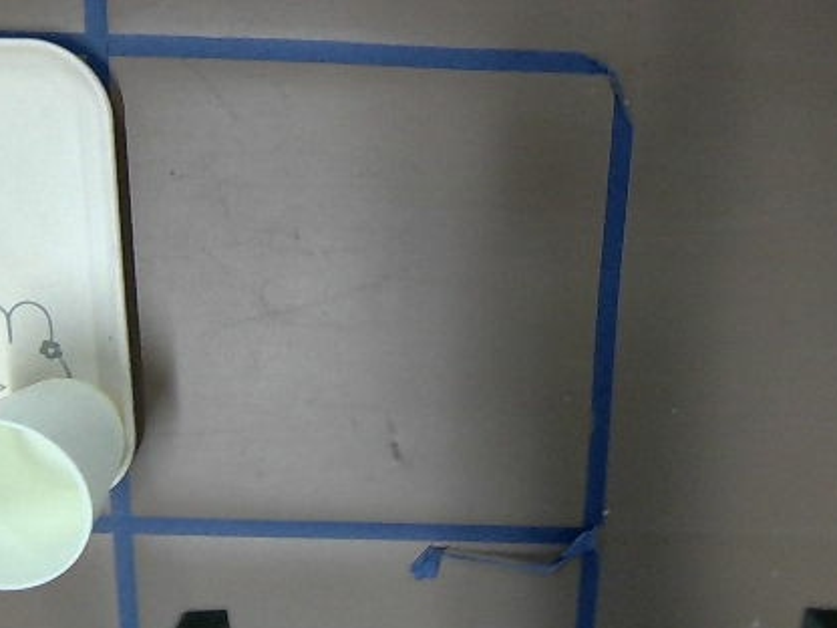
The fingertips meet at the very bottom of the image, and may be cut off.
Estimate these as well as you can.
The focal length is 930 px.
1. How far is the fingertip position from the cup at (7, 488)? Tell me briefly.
About 36.1 cm straight-line.
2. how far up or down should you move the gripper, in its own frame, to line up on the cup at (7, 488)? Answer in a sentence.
You'd move 6.7 cm down.
